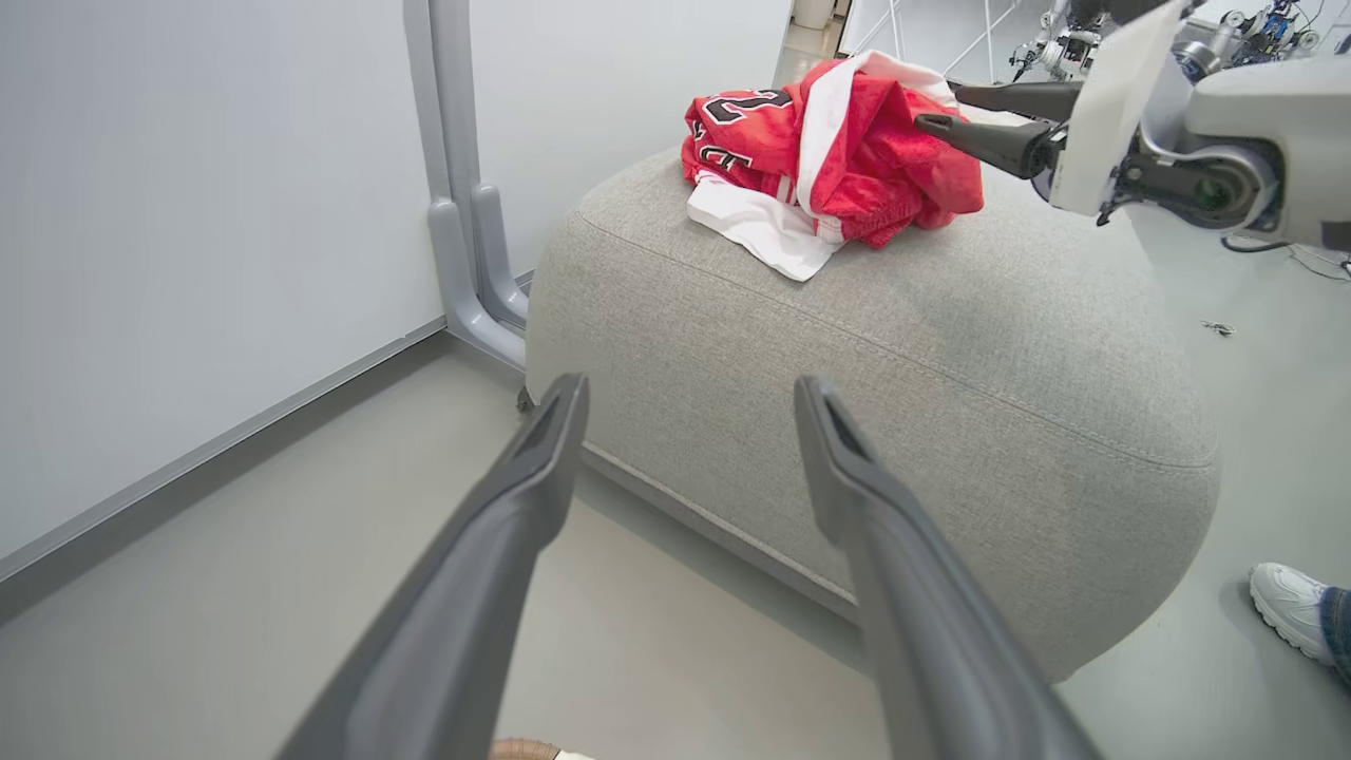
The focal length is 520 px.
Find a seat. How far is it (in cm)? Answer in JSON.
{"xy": [897, 368], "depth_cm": 34.7}
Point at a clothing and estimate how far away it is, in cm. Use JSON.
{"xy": [844, 158], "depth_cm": 35.0}
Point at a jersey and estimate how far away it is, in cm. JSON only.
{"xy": [738, 116], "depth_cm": 42.0}
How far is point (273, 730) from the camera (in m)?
0.384
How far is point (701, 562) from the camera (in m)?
0.562
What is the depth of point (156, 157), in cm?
37.2
